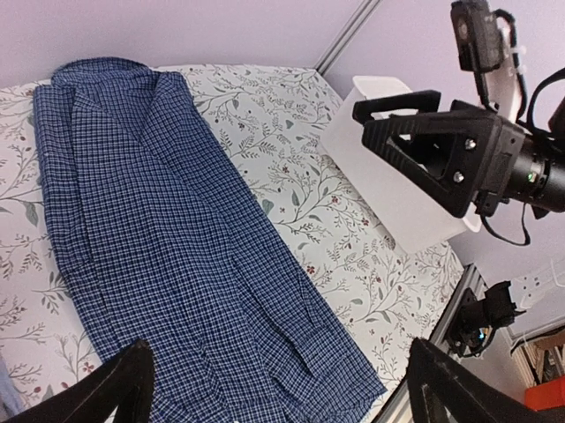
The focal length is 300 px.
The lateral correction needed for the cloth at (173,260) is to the left.
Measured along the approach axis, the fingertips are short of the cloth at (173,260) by 19 cm.
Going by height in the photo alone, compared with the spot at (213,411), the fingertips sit higher.
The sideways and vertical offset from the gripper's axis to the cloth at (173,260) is 12 cm to the left and 10 cm down.
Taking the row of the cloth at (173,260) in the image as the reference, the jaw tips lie below it.
